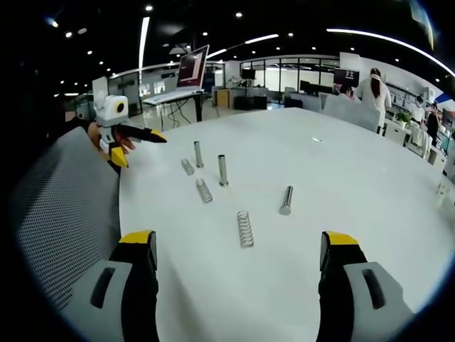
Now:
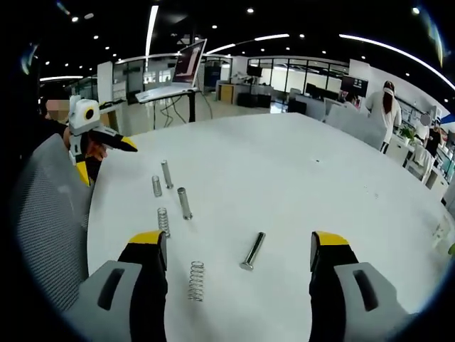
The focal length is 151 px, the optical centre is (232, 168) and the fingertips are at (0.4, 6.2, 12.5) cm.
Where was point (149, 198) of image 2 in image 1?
[182, 177]
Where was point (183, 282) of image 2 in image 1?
[227, 235]
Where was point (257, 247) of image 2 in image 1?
[289, 195]
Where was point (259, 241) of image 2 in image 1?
[290, 191]
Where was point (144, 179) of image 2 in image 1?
[172, 165]
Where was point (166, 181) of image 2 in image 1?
[197, 161]
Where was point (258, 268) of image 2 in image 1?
[293, 213]
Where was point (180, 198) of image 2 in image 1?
[219, 164]
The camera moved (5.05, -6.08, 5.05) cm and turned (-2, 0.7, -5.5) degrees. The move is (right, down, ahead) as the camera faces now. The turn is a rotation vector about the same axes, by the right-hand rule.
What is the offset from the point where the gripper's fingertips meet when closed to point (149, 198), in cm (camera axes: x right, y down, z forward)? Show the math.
Match in image 1: (182, 177)
Lens distortion: too large to triangulate
Depth by eye ≈ 25.1 cm
Right of the camera ≈ -15.8 cm
Down from the camera ≈ 5.7 cm
Offset = (right, down, depth) - fingertips = (-15.8, 5.7, 25.1) - (0.4, 6.2, 12.5) = (-16.2, -0.5, 12.6) cm
Is that point where the fingertips would close? no
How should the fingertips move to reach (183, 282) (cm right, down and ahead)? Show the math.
Match in image 1: (227, 235)
Lens distortion: too large to triangulate
Depth by eye ≈ 13.5 cm
Right of the camera ≈ -6.0 cm
Down from the camera ≈ 13.7 cm
Offset = (right, down, depth) - fingertips = (-6.0, 13.7, 13.5) - (0.4, 6.2, 12.5) = (-6.4, 7.5, 1.0) cm
Is that point where the fingertips would close? no
